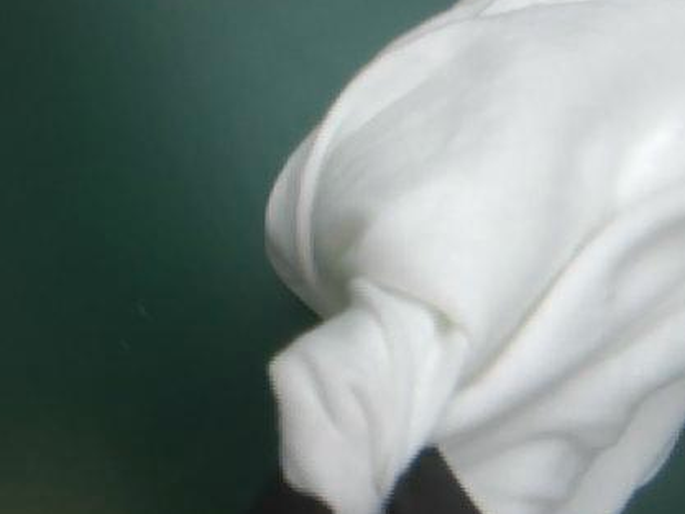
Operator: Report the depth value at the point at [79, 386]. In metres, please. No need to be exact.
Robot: ~0.27 m
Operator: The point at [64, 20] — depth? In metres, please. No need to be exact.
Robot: ~0.28 m
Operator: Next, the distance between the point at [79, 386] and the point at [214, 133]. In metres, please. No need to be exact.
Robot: ~0.10 m
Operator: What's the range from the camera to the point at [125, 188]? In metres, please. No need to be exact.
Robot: ~0.28 m
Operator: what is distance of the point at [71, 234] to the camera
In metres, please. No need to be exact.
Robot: ~0.28 m
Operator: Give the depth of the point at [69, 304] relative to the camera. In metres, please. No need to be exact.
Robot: ~0.27 m
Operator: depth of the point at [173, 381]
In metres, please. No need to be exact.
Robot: ~0.27 m
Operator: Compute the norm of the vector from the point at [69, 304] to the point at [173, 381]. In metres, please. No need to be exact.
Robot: ~0.04 m
